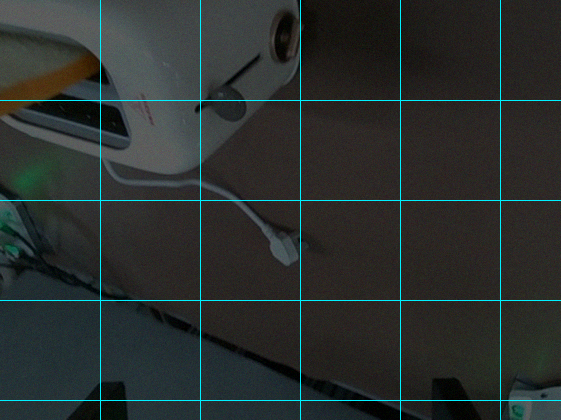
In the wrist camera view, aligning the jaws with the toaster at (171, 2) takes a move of 0.079 metres left and 0.150 metres up.
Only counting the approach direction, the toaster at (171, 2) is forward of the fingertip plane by 0.176 metres.
